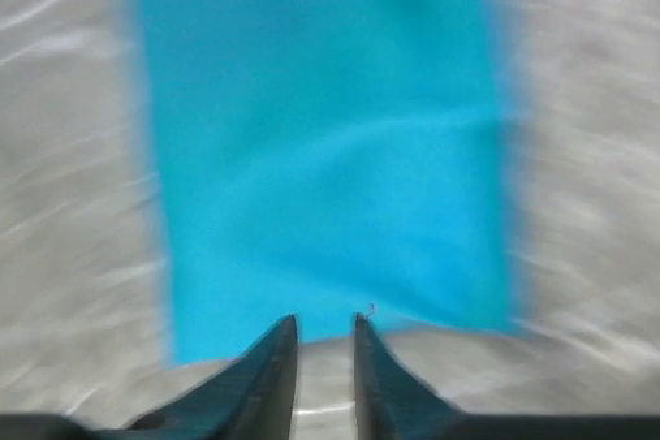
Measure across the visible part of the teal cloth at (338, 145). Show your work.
True span ≈ 20.5 cm
Endpoints: (155, 164), (510, 129)
Span in pixels = √((510 − 155)² + (164 − 129)²) = 357 px
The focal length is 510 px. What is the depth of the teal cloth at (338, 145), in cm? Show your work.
Depth = focal length × true span / span in pixels = 510 × 20.5 / 357 = 29.3 cm
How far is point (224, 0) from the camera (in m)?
0.284
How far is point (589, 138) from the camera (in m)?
0.261
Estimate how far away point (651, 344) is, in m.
0.262
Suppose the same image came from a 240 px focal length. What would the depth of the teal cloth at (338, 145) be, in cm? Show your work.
Depth = focal length × true span / span in pixels = 240 × 20.5 / 357 = 13.8 cm
